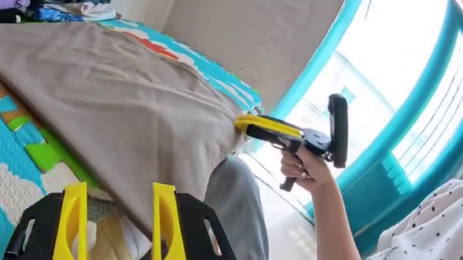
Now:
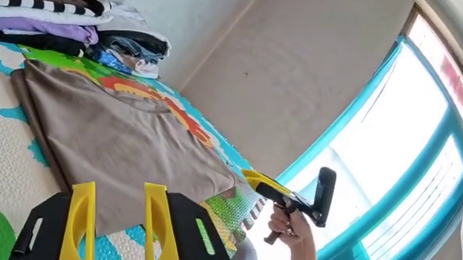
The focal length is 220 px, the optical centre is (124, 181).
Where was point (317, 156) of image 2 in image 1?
[325, 65]
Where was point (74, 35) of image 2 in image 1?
[2, 5]
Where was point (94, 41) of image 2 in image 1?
[26, 2]
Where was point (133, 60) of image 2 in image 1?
[76, 6]
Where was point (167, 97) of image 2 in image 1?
[126, 30]
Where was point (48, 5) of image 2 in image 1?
out of view
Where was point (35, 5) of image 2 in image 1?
out of view
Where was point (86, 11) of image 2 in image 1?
out of view
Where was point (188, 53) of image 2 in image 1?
out of view
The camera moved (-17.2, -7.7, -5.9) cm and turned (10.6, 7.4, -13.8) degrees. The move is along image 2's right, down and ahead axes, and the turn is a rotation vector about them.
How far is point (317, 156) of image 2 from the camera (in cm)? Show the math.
Same point in image 1: (325, 65)
Lens distortion: too large to triangulate
Depth by eye ≈ 157.9 cm
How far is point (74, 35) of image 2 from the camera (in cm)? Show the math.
Same point in image 1: (2, 5)
Lens distortion: too large to triangulate
Depth by eye ≈ 66.7 cm
